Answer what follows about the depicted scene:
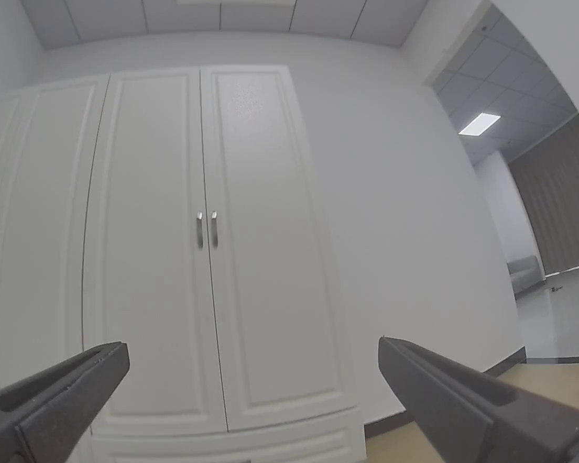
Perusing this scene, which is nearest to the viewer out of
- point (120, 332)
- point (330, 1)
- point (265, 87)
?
point (120, 332)

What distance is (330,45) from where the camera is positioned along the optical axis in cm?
207.7

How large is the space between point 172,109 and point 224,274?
25.51 inches

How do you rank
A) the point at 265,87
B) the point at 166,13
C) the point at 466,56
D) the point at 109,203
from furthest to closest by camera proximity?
the point at 466,56 > the point at 166,13 > the point at 265,87 > the point at 109,203

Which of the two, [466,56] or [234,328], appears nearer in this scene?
[234,328]

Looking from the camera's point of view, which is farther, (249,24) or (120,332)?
(249,24)

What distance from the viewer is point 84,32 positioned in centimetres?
143.7

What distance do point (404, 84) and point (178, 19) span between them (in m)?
1.98

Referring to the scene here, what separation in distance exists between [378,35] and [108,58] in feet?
7.95

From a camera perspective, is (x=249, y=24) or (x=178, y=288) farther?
(x=249, y=24)

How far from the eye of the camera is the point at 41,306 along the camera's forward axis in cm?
60.4

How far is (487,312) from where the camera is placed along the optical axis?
1642 millimetres

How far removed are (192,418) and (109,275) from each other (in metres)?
0.48

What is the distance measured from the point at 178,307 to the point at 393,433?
4.414ft

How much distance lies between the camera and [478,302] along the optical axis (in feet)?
5.38

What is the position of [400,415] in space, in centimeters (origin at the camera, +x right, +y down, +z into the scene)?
(63.2, 101.0, 132.0)

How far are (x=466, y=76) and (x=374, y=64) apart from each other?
1721 millimetres

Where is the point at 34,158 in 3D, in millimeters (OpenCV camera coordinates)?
(-931, -255, 709)

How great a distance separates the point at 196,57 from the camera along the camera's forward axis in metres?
1.69

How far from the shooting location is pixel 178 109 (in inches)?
35.78

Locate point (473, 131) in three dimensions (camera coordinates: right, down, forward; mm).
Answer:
(3272, -1655, 4164)

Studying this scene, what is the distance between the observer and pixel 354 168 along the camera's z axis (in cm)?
167.8

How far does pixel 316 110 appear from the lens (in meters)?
1.76
